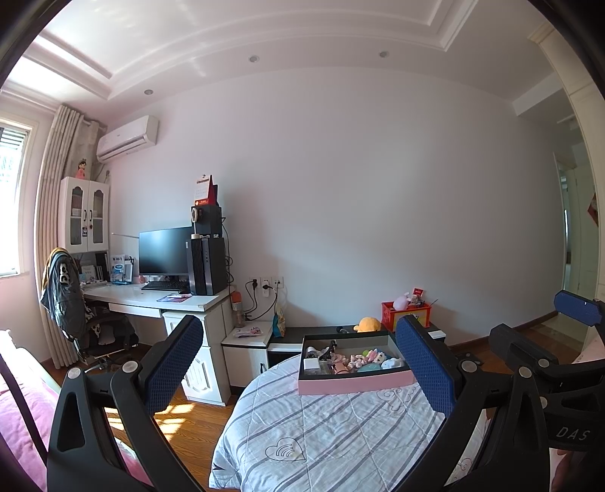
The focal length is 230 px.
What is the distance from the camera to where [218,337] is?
132.2cm

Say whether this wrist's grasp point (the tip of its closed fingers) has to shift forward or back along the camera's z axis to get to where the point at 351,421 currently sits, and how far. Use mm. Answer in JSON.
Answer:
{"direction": "forward", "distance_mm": 230}

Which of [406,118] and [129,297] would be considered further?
[406,118]

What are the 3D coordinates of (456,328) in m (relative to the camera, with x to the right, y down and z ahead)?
(1.389, 0.691, 1.602)

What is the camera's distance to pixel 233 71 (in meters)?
1.558

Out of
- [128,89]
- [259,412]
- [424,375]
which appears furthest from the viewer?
[128,89]

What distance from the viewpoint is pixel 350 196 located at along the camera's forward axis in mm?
1641

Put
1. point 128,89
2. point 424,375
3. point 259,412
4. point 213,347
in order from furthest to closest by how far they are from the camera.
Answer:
1. point 128,89
2. point 213,347
3. point 259,412
4. point 424,375

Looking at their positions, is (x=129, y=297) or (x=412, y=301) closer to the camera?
(x=129, y=297)

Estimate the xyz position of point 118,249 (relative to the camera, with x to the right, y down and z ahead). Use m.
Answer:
(-1.776, 0.001, 1.818)

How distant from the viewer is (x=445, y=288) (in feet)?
5.252

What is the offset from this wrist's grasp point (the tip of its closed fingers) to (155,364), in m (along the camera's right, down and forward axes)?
(-0.054, 0.010, -0.061)

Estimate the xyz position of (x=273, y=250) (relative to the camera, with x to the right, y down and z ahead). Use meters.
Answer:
(-0.177, 0.006, 1.685)

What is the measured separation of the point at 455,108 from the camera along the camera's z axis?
1.536m

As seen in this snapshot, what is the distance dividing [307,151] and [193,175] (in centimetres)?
95.3

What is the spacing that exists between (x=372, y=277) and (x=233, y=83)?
6.777ft

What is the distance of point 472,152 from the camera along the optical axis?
5.072 feet

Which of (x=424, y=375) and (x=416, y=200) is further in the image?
(x=416, y=200)

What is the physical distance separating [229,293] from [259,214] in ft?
2.005

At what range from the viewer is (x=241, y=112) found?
1.684 metres

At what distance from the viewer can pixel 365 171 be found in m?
1.629

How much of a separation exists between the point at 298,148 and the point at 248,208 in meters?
0.598

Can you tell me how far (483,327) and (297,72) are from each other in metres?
2.894

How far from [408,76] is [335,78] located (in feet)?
2.395

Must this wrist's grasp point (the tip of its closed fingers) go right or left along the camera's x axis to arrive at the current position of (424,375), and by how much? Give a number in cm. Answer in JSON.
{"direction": "right", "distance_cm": 5.6}

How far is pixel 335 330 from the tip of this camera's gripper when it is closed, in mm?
1552

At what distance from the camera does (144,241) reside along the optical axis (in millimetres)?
1597
